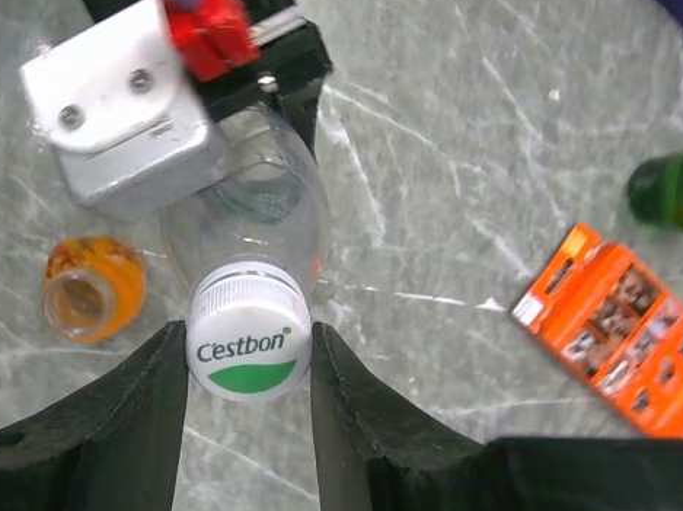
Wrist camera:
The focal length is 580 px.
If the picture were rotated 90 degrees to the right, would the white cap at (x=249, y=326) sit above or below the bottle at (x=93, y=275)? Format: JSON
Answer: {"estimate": "below"}
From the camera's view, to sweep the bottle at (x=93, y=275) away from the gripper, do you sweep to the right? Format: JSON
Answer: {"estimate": "no"}
